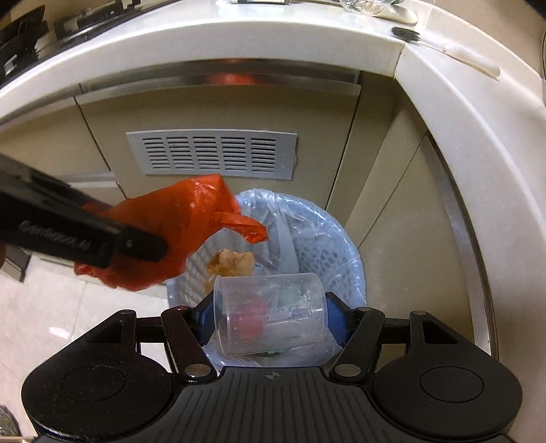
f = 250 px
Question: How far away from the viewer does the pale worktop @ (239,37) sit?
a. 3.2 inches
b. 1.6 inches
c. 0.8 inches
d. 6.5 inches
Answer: d

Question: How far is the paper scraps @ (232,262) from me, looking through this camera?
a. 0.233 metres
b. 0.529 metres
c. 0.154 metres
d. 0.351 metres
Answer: d

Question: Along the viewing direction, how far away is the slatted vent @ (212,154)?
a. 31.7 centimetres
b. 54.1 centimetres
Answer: a

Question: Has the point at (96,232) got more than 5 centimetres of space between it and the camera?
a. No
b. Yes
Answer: b

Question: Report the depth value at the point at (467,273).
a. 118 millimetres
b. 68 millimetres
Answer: a

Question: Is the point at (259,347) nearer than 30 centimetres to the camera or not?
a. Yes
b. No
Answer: a

